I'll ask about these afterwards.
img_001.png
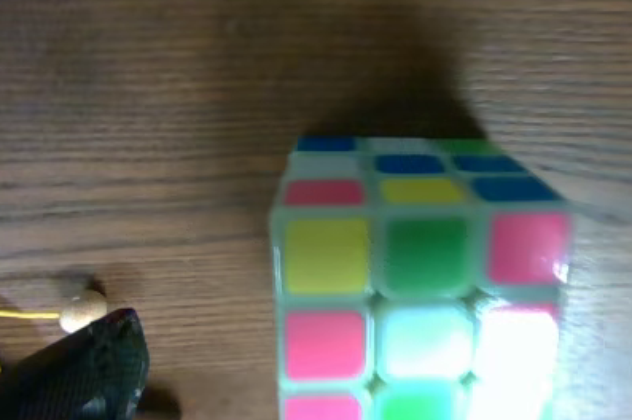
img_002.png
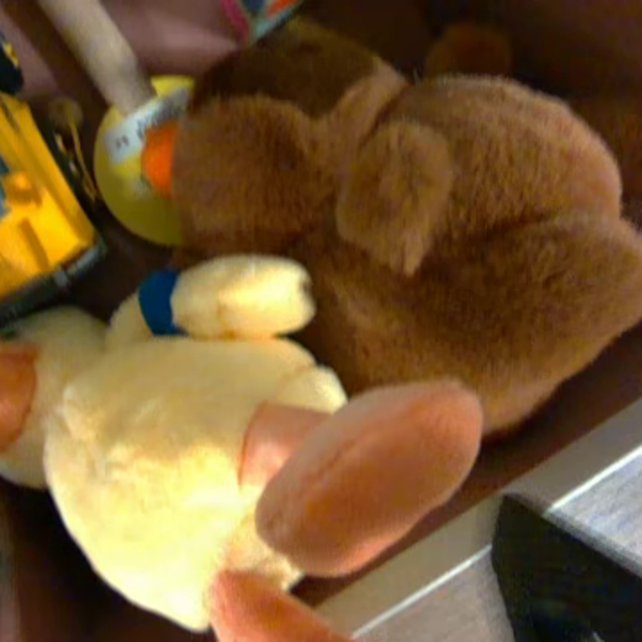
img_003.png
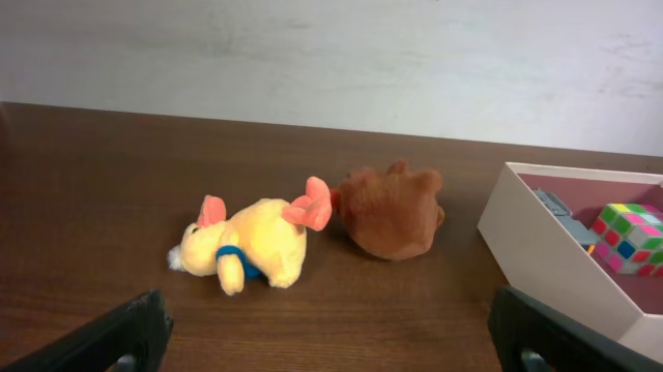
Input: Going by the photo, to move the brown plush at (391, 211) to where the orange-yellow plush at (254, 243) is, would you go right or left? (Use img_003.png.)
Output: left
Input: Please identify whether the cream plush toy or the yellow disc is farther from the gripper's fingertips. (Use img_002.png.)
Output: the yellow disc
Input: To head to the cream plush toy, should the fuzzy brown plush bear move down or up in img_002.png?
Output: down
